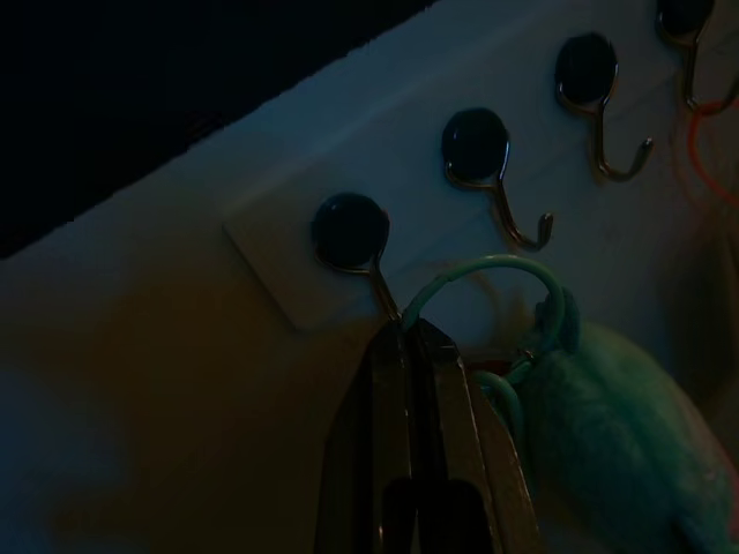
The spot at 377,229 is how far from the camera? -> 4.6 in
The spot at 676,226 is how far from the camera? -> 5.9 in
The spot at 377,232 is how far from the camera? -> 4.6 in
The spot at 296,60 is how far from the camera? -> 4.0 in
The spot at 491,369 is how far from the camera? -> 4.4 in
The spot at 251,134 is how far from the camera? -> 4.1 in
